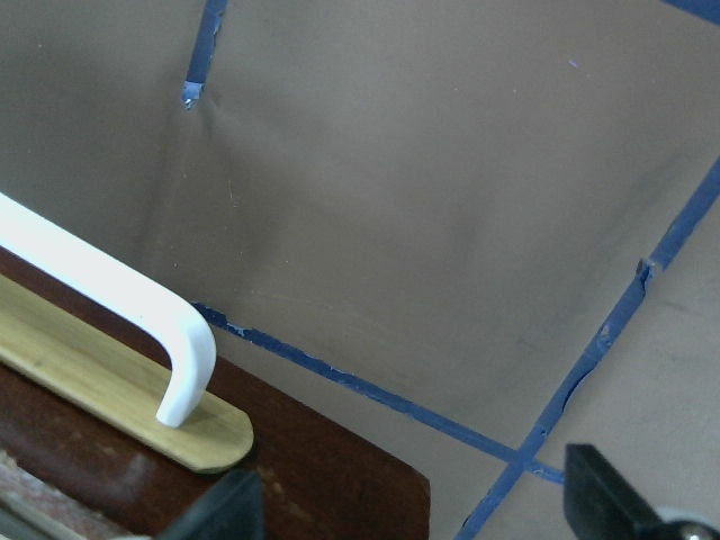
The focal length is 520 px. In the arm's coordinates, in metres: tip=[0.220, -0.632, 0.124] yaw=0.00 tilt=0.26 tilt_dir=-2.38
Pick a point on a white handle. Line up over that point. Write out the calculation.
White handle: pixel (63, 255)
Going straight down, the gripper lands at: (428, 311)
Offset right in the picture: about -0.095 m
Offset up in the picture: about 0.064 m
Picture right, in the arm's axes = (cos(yaw), sin(yaw)) = (cos(0.00), sin(0.00)) = (1.000, 0.000)
Picture up, in the arm's axes = (-sin(yaw), cos(yaw)) = (0.000, 1.000)
Move = offset right * picture right + offset up * picture up = -0.095 * (1.000, 0.000) + 0.064 * (0.000, 1.000) = (-0.095, 0.064) m
Goal = tip + move = (0.220, -0.632) + (-0.095, 0.064) = (0.125, -0.568) m
Distance to move = sqrt((-0.095)^2 + 0.064^2) = 0.115 m
Lined up before moving (within 0.02 m)? 0.115 >= 0.02, so no
